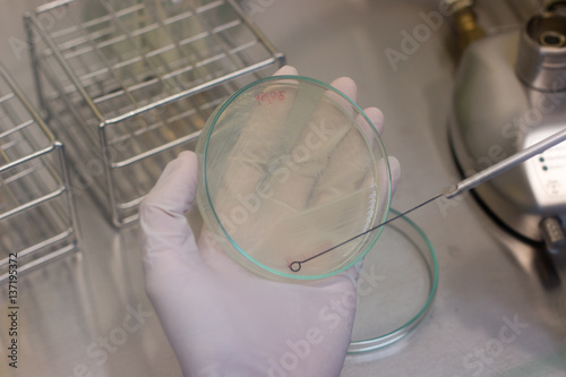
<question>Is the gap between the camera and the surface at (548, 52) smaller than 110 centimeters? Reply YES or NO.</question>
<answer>YES.</answer>
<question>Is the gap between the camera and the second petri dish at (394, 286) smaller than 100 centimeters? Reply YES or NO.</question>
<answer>YES.</answer>
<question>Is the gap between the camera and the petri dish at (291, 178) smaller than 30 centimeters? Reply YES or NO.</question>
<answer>NO.</answer>
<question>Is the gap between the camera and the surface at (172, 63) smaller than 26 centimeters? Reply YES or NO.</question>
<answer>NO.</answer>
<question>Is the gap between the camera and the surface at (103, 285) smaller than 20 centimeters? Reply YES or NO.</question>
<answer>NO.</answer>
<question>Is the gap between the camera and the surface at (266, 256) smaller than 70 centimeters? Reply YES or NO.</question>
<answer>YES.</answer>
